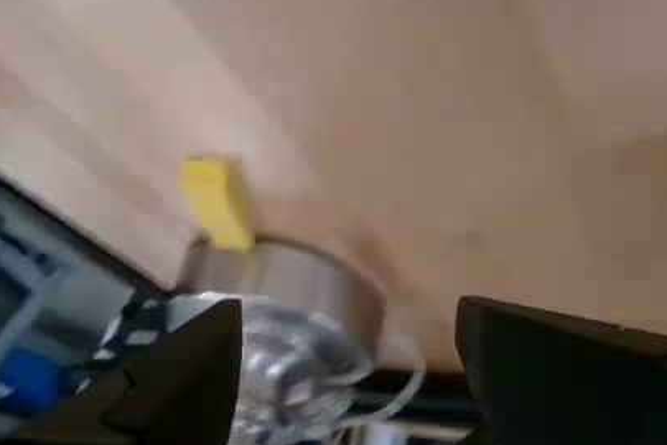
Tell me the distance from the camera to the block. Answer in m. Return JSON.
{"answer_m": 0.239}
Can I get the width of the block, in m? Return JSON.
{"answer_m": 0.027}
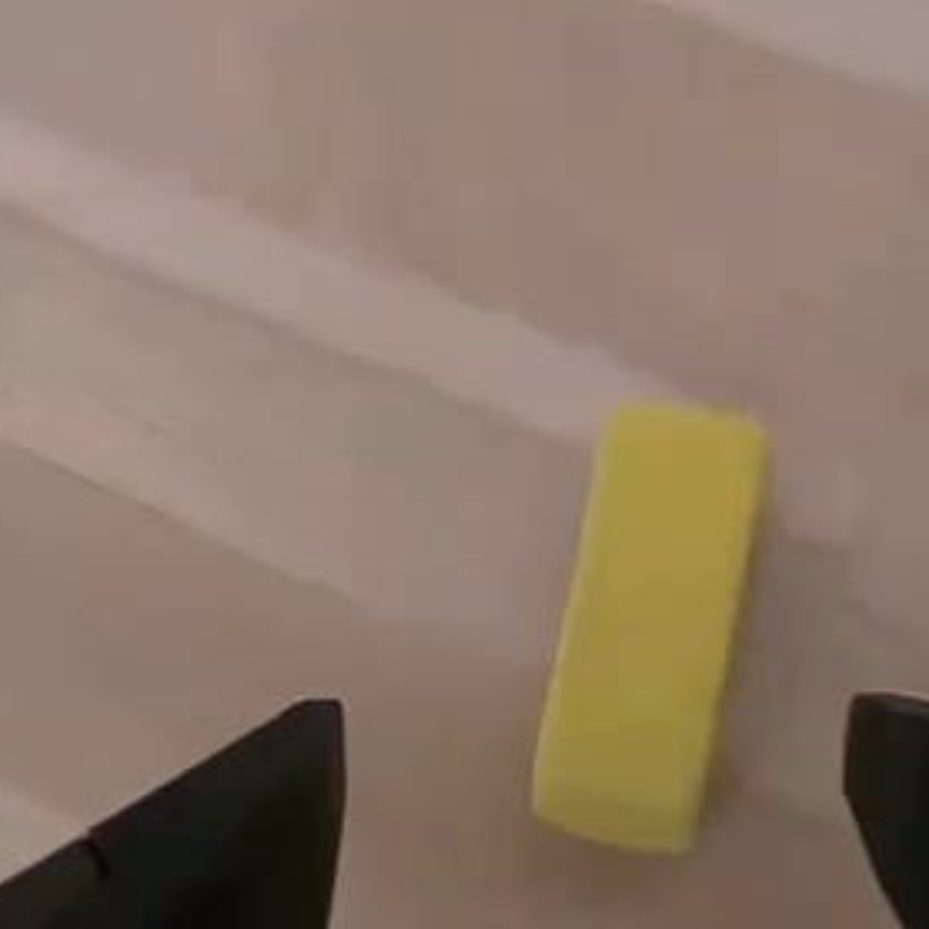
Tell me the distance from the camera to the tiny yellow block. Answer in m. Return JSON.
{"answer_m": 0.140}
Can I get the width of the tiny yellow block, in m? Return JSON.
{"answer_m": 0.022}
